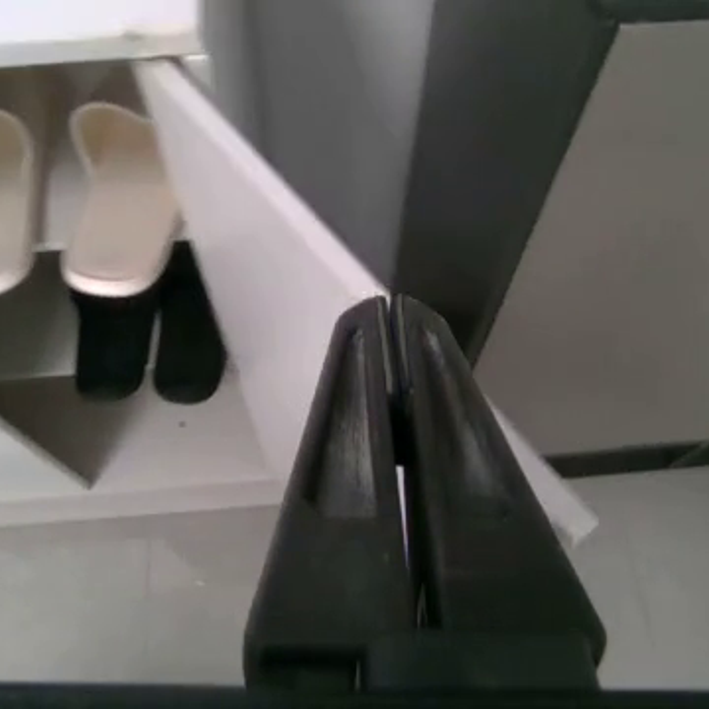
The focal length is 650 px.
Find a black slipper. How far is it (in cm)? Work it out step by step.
Position in the image: (117, 318)
Opposite edges: (77, 345), (147, 343)
Span in the image = √((147 − 77)² + (345 − 343)²) = 70 px
Real span ≈ 7.8 cm
Distance from the camera = focal length × real span ÷ span in the image = 650 × 7.8 ÷ 70 = 72.4 cm
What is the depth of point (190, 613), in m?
1.016
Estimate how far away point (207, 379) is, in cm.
72.6
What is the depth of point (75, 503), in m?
1.046
